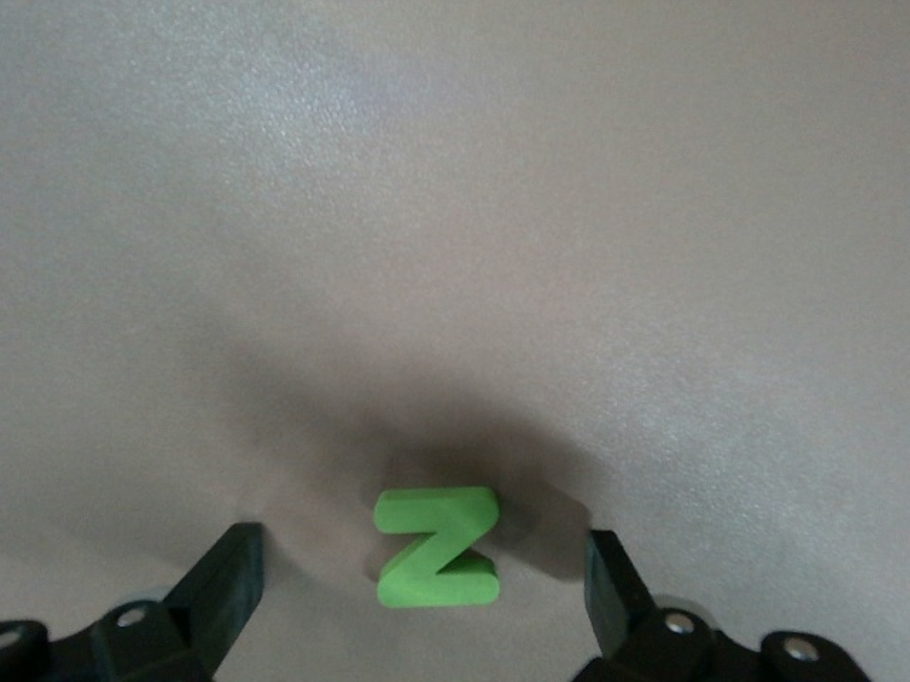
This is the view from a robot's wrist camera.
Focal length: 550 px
Q1. In this image, how far are the gripper's fingertips from the green letter?
[a] 23 millimetres
[b] 43 millimetres
A1. a

